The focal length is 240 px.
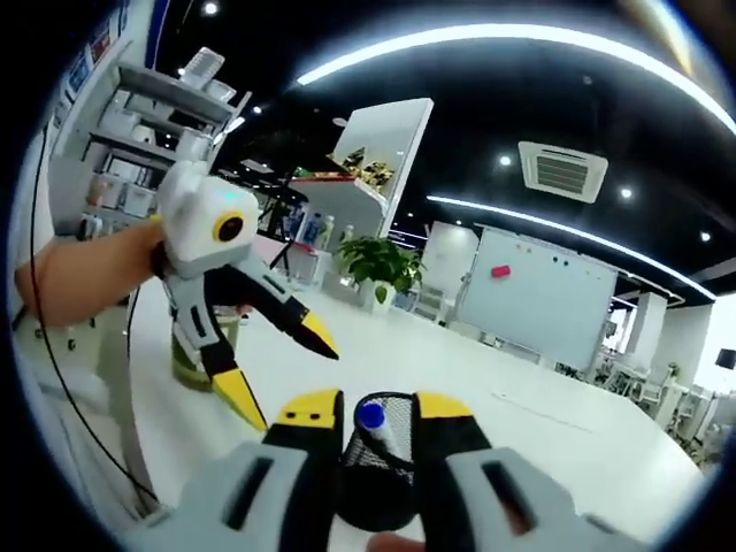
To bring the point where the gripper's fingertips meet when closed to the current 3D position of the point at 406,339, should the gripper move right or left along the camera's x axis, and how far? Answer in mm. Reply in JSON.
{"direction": "right", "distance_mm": 68}

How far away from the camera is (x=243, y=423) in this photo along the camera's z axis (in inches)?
7.08

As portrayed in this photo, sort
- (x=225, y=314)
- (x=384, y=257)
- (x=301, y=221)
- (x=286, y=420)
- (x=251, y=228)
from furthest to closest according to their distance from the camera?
(x=301, y=221) → (x=384, y=257) → (x=225, y=314) → (x=251, y=228) → (x=286, y=420)

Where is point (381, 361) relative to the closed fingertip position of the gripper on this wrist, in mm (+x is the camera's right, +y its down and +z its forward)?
(-11, 127, 369)

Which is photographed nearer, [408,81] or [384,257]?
[384,257]

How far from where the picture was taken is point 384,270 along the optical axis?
0.934m

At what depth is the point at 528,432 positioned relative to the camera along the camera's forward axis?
305 millimetres

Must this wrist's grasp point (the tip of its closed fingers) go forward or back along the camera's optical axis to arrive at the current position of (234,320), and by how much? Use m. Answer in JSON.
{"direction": "forward", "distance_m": 0.082}

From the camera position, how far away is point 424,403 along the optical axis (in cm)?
9.1

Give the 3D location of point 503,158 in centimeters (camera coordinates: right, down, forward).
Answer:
(167.7, -162.5, 275.2)

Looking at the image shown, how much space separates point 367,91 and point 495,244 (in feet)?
8.671

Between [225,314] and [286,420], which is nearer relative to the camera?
[286,420]

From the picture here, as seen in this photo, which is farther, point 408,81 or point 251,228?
point 408,81

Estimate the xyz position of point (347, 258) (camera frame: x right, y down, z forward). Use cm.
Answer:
(-14.2, -7.7, 103.2)

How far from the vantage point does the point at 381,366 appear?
1.548 ft

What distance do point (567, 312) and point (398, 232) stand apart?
191.75 inches

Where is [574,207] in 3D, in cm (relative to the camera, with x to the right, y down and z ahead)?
(311.5, -110.7, 287.8)

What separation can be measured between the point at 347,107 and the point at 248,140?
2526mm

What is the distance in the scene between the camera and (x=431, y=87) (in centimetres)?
210.5

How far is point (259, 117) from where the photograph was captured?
351.5cm

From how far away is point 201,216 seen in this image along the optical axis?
0.426ft

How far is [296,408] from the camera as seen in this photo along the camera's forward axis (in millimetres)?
77

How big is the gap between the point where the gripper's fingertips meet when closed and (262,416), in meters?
0.099

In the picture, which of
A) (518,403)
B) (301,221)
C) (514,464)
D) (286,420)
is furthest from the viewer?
(301,221)

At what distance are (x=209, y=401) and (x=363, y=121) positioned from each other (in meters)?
1.854

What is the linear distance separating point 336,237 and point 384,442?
1360mm

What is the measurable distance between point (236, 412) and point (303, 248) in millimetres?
995
